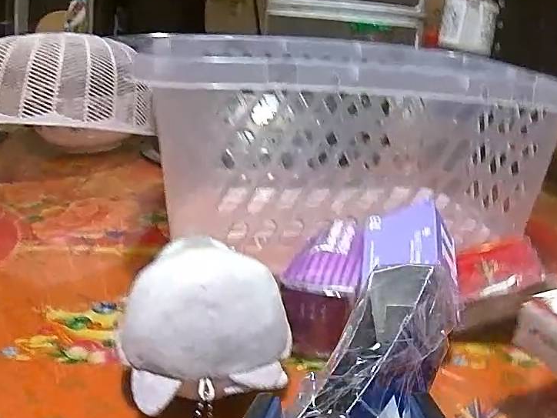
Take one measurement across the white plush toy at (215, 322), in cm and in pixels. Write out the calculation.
True size: about 6.8 cm
Opposite edges: (119, 348), (282, 305)
Size in the image = sqrt((282 - 119)^2 + (348 - 305)^2) = 169 px
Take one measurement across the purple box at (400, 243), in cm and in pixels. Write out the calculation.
True size: about 4.4 cm
Opposite edges: (364, 241), (454, 247)
Size in the image = sqrt((454 - 364)^2 + (247 - 241)^2) = 90 px
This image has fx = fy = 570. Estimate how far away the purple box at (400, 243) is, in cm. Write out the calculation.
Distance from the camera = focal length * true size / size in the image = 570 * 4.4 / 90 = 27.9 cm
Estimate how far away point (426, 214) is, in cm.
28.0
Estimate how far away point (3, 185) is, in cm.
45.8
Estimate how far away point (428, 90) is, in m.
0.293
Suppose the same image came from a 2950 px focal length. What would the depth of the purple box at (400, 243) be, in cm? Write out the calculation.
Distance from the camera = focal length * true size / size in the image = 2950 * 4.4 / 90 = 144.2 cm
